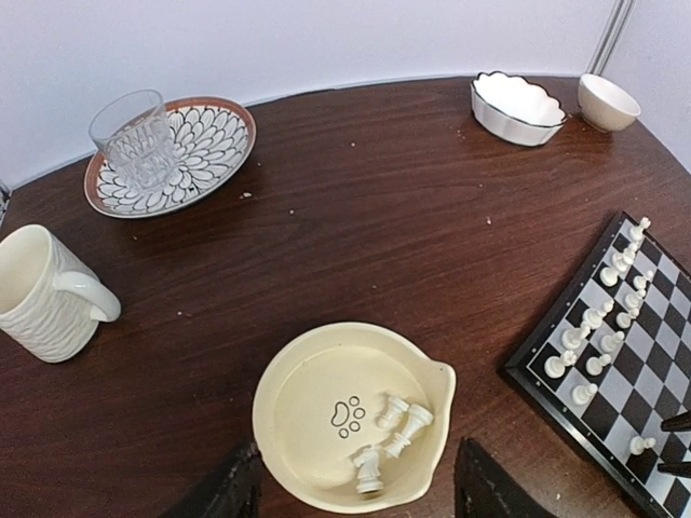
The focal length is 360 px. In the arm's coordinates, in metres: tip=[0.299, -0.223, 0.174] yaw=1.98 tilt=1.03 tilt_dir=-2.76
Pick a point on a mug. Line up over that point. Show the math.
Mug: at (54, 301)
Where the gripper would land: (346, 475)
Gap right in the image ≈ -0.234 m
Gap up in the image ≈ 0.089 m
Image right, in the arm's axes = (cos(yaw), sin(yaw)) = (cos(1.98), sin(1.98)) = (-0.398, 0.917)
Image up, in the arm's axes = (-sin(yaw), cos(yaw)) = (-0.917, -0.398)
Move = gap right × image right + gap up × image up = -0.234 × (-0.398, 0.917) + 0.089 × (-0.917, -0.398) = (0.012, -0.250) m
New position = tip + move = (0.299, -0.223) + (0.012, -0.250) = (0.311, -0.473) m
Length of the move = √(0.012² + (-0.250)²) = 0.250 m
Lined up to begin with (within 0.02 m)? 0.250 ≥ 0.02, so no
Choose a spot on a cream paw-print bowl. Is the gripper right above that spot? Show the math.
Cream paw-print bowl: at (325, 389)
Where the gripper would land: (346, 475)
Gap right in the image ≈ -0.016 m
Gap up in the image ≈ 0.061 m
Image right, in the arm's axes = (cos(yaw), sin(yaw)) = (cos(1.98), sin(1.98)) = (-0.398, 0.917)
Image up, in the arm's axes = (-sin(yaw), cos(yaw)) = (-0.917, -0.398)
Move = gap right × image right + gap up × image up = -0.016 × (-0.398, 0.917) + 0.061 × (-0.917, -0.398) = (-0.050, -0.039) m
New position = tip + move = (0.299, -0.223) + (-0.050, -0.039) = (0.249, -0.262) m
Length of the move = √((-0.050)² + (-0.039)²) = 0.063 m
Lined up (within 0.02 m)? 0.063 ≥ 0.02, so no
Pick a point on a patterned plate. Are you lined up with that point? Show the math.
Patterned plate: at (214, 130)
Where the gripper would land: (346, 475)
Gap right in the image ≈ -0.173 m
Gap up in the image ≈ 0.356 m
Image right, in the arm's axes = (cos(yaw), sin(yaw)) = (cos(1.98), sin(1.98)) = (-0.398, 0.917)
Image up, in the arm's axes = (-sin(yaw), cos(yaw)) = (-0.917, -0.398)
Move = gap right × image right + gap up × image up = -0.173 × (-0.398, 0.917) + 0.356 × (-0.917, -0.398) = (-0.258, -0.300) m
New position = tip + move = (0.299, -0.223) + (-0.258, -0.300) = (0.041, -0.523) m
Length of the move = √((-0.258)² + (-0.300)²) = 0.396 m
Lined up (within 0.02 m)? 0.396 ≥ 0.02, so no
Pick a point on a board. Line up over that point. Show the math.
Board: at (644, 389)
Where the gripper would land: (346, 475)
Gap right in the image ≈ 0.264 m
Gap up in the image ≈ 0.043 m
Image right, in the arm's axes = (cos(yaw), sin(yaw)) = (cos(1.98), sin(1.98)) = (-0.398, 0.917)
Image up, in the arm's axes = (-sin(yaw), cos(yaw)) = (-0.917, -0.398)
Move = gap right × image right + gap up × image up = 0.264 × (-0.398, 0.917) + 0.043 × (-0.917, -0.398) = (-0.145, 0.225) m
New position = tip + move = (0.299, -0.223) + (-0.145, 0.225) = (0.154, 0.002) m
Length of the move = √((-0.145)² + 0.225²) = 0.268 m
Lined up to begin with (within 0.02 m)? 0.268 ≥ 0.02, so no
